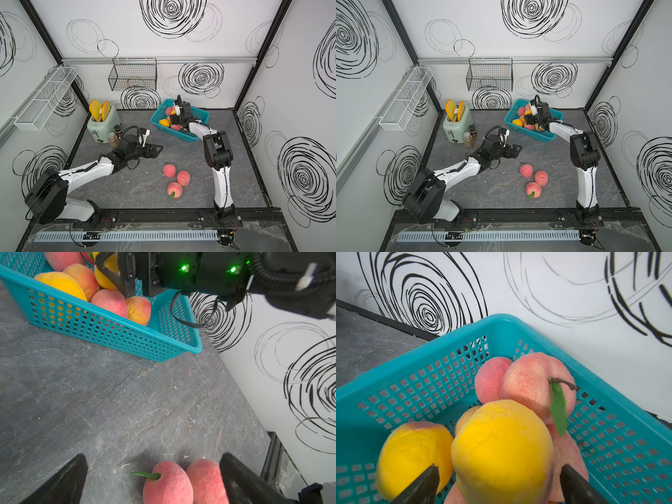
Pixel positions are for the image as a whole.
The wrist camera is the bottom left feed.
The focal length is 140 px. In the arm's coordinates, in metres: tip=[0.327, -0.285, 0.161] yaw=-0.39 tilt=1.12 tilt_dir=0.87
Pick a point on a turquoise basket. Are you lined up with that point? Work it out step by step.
Turquoise basket: pixel (105, 332)
Going straight down, the gripper lands at: (95, 467)
Offset right in the image ≈ -0.037 m (measured parallel to the ground, though from here the point appears right of the landing spot)
Offset up in the image ≈ 0.190 m
Image right, in the arm's axes = (cos(yaw), sin(yaw)) = (cos(-0.39), sin(-0.39)) = (0.925, -0.380)
Image up, in the arm's axes = (-sin(yaw), cos(yaw)) = (0.380, 0.925)
Move = offset right * image right + offset up * image up = -0.037 * (0.925, -0.380) + 0.190 * (0.380, 0.925) = (0.038, 0.190) m
New position = tip + move = (0.327, -0.285) + (0.038, 0.190) = (0.365, -0.095) m
Length of the move = sqrt(0.038^2 + 0.190^2) = 0.194 m
Lined up (within 0.02 m)? 0.194 >= 0.02, so no
